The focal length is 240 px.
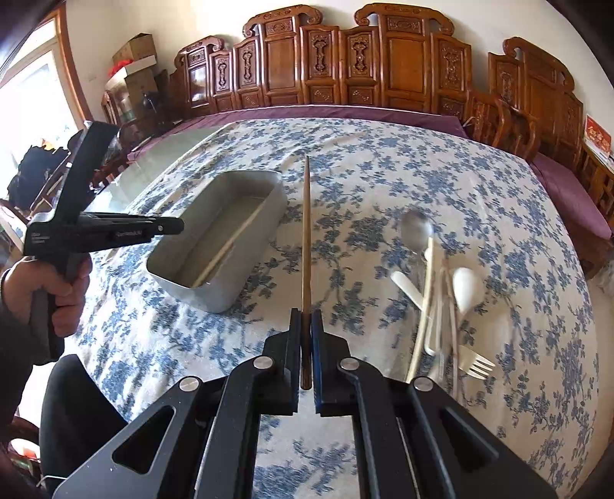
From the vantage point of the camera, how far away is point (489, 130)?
0.55 meters

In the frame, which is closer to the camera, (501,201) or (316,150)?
(501,201)

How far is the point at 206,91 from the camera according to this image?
1296 mm

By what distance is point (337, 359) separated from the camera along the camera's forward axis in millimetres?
84

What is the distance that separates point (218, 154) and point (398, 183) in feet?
1.42

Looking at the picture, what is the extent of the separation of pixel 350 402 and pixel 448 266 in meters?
0.25

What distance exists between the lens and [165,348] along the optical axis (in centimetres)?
22.8

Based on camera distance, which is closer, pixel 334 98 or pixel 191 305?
pixel 191 305

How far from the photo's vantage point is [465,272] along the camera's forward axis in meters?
0.22

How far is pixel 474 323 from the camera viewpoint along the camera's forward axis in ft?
0.67

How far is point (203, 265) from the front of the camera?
11.93 inches

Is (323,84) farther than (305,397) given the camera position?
Yes

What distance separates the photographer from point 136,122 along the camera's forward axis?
1222mm

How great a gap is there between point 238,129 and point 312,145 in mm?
323

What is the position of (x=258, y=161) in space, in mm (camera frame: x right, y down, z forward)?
(-102, -213, 475)

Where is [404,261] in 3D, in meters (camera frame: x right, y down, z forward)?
(0.118, 0.002, 0.266)

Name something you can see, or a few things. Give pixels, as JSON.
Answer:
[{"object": "dark chopstick", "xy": [306, 246]}]

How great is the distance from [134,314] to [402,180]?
0.48 metres
